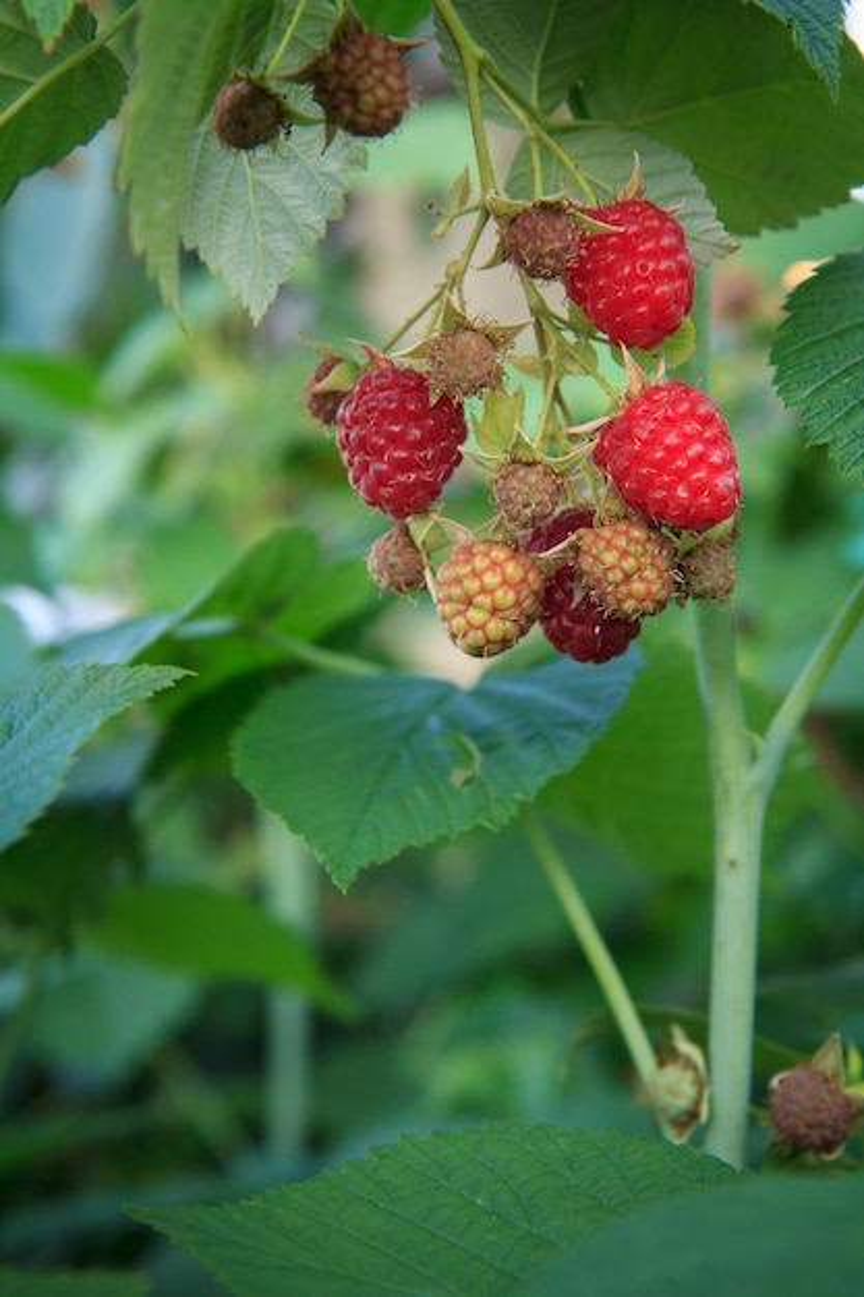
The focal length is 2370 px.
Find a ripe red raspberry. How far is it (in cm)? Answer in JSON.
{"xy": [398, 440], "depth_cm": 34.2}
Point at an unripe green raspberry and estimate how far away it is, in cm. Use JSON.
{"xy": [487, 595], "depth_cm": 33.6}
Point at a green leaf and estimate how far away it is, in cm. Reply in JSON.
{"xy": [436, 1215], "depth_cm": 32.7}
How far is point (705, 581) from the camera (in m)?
0.337
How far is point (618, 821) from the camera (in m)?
0.472
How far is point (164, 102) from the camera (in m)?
0.312
